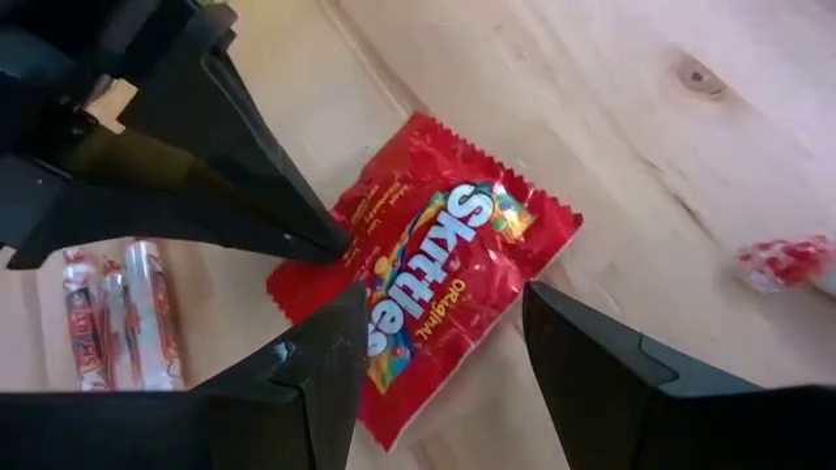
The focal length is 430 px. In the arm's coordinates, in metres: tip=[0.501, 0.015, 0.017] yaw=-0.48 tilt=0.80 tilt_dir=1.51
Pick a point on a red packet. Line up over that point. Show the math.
Red packet: at (425, 273)
Where the gripper would land: (474, 315)
Offset right in the picture ~ -0.014 m
Offset up in the picture ~ 0.014 m
Picture right, in the arm's axes = (cos(yaw), sin(yaw)) = (cos(-0.48), sin(-0.48)) = (0.887, -0.462)
Picture up, in the arm's axes = (-sin(yaw), cos(yaw)) = (0.462, 0.887)
Move = offset right * picture right + offset up * picture up = -0.014 * (0.887, -0.462) + 0.014 * (0.462, 0.887) = (-0.006, 0.019) m
New position = tip + move = (0.501, 0.015) + (-0.006, 0.019) = (0.495, 0.034) m
Distance to move = sqrt((-0.006)**2 + 0.019**2) = 0.01992 m
Lined up before the move (within 0.02 m)? 0.01992 < 0.02, so yes
